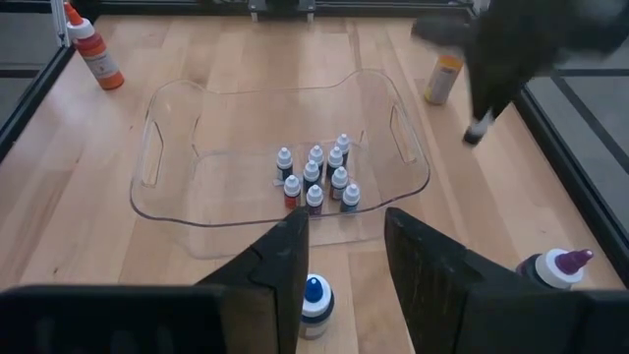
From the tray at [203, 186], is the gripper toward the left or right edge of the image?
Right.

Across the image, toward the tray at [203, 186], which way does the purple-tipped bottle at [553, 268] need to go? Left or right?
Left.

Moving the purple-tipped bottle toward the tray at [203, 186]: up or down, as seen in the picture?
Up.

With the camera as the reference point, is the tray at [203, 186] farther or closer than the purple-tipped bottle?
Farther.

